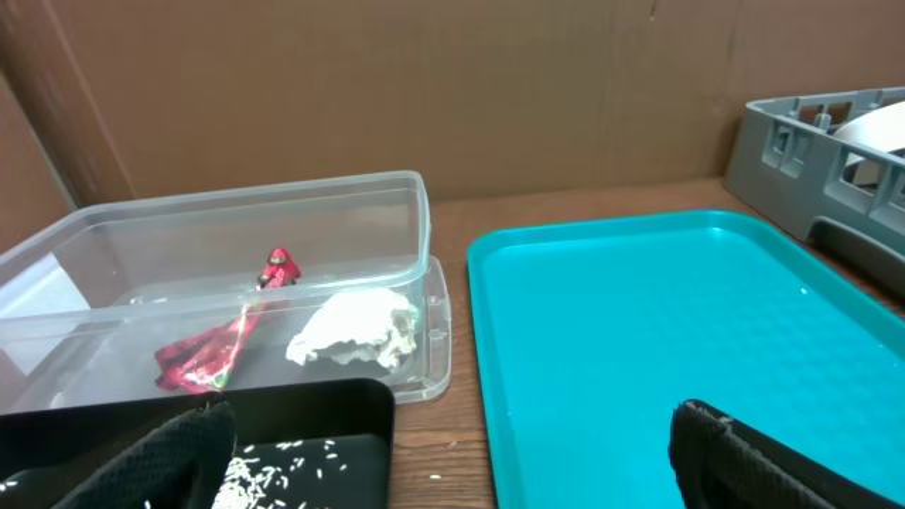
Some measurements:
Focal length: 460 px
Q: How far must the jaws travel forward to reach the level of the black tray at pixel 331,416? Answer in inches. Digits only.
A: 5.8
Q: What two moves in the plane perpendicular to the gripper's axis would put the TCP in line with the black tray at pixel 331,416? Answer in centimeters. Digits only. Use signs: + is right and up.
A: -7.8, -15.0
